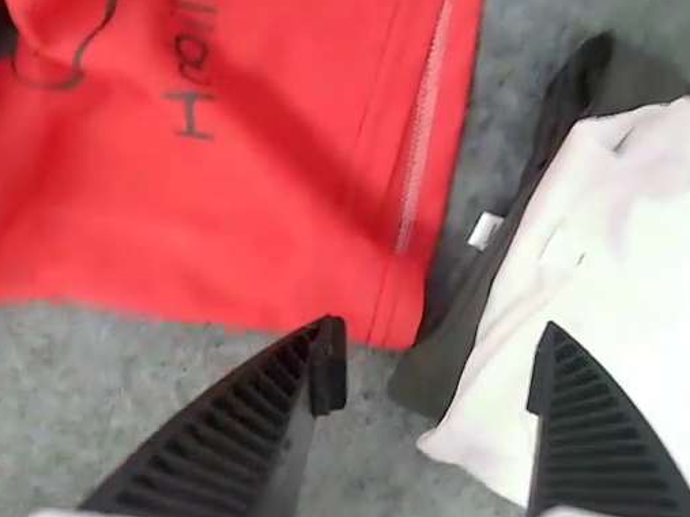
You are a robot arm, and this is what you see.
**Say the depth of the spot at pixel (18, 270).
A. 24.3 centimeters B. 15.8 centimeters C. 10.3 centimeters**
A. 24.3 centimeters

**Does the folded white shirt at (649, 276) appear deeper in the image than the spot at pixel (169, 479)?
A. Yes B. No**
A. Yes

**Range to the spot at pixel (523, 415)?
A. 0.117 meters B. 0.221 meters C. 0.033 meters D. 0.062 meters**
B. 0.221 meters

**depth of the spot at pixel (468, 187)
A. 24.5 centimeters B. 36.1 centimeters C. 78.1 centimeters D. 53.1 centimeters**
A. 24.5 centimeters

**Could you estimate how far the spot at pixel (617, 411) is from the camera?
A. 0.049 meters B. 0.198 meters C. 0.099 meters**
C. 0.099 meters

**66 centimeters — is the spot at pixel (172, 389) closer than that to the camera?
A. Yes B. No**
A. Yes

